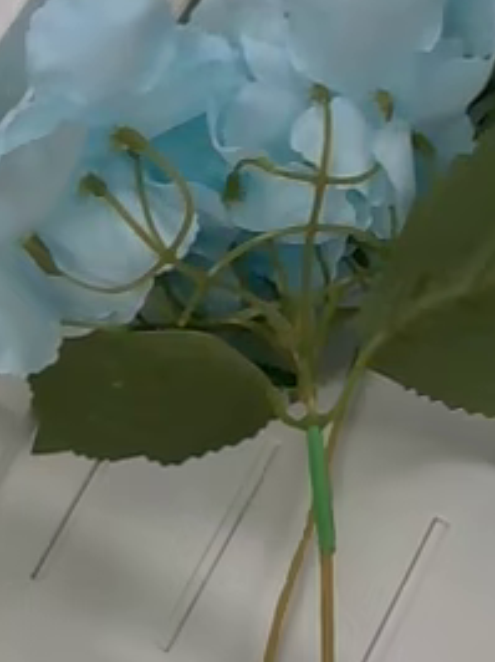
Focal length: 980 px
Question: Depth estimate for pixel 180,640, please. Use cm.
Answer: 30.3 cm.

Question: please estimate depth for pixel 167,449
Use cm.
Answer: 28.9 cm.

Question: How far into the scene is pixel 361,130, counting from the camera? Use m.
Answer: 0.245 m.

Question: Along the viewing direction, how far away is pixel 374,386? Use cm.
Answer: 31.9 cm.

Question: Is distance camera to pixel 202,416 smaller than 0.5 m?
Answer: Yep.

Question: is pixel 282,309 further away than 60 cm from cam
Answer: Nope.

